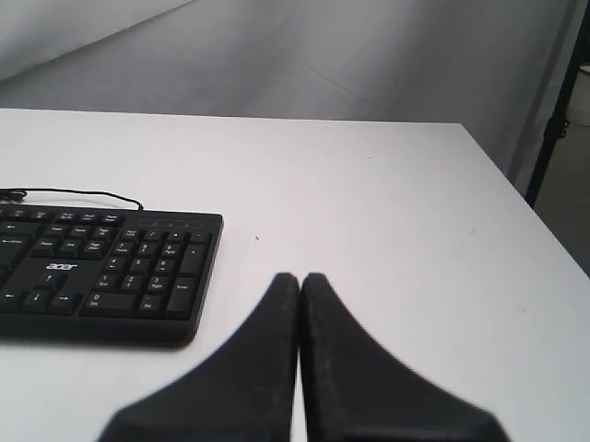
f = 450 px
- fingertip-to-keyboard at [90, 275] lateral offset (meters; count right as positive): -0.156
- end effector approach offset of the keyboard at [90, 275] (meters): 0.210
